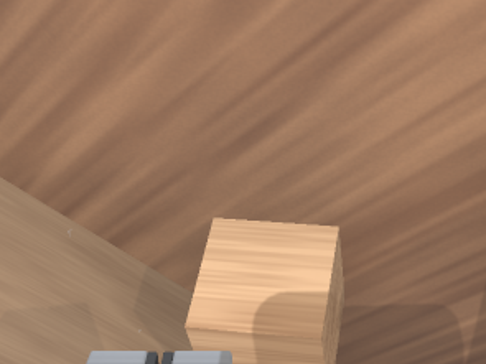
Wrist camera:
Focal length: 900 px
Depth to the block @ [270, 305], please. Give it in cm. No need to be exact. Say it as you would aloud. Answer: nineteen centimetres
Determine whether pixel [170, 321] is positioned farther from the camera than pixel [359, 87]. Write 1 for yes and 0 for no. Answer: 1
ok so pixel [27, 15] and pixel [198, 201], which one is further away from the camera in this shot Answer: pixel [198, 201]
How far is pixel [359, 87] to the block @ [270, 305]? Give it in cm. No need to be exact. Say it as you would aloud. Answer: five centimetres
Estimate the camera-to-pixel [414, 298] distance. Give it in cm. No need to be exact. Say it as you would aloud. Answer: twenty-two centimetres
